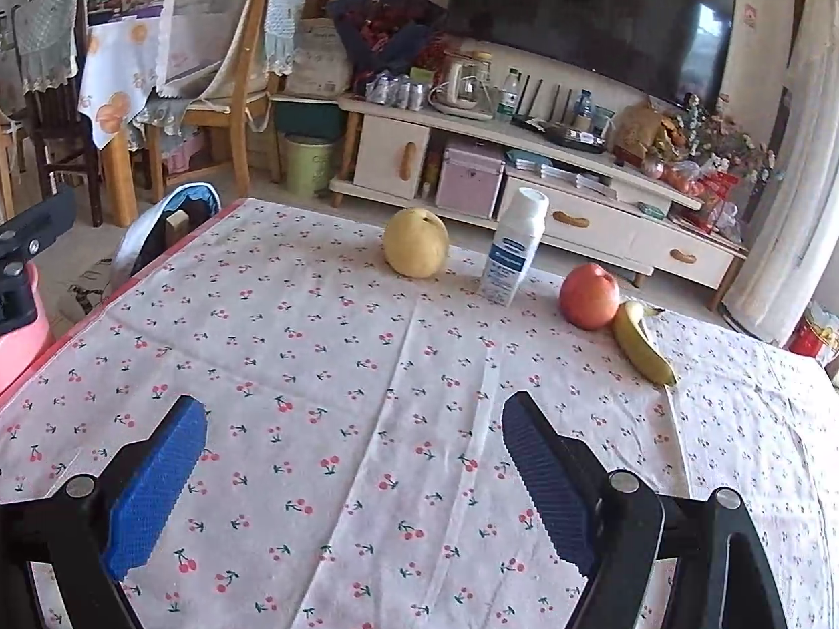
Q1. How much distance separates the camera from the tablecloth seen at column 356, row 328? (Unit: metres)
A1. Maybe 0.410 m.

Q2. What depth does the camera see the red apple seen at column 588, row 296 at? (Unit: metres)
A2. The depth is 0.426 m.

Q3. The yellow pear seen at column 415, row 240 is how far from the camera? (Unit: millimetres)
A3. It's 460 mm away.

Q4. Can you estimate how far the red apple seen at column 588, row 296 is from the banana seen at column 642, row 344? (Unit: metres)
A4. About 0.089 m.

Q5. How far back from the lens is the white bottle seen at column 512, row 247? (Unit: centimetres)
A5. That's 42.8 cm.

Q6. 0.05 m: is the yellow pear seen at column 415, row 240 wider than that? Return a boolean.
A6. true

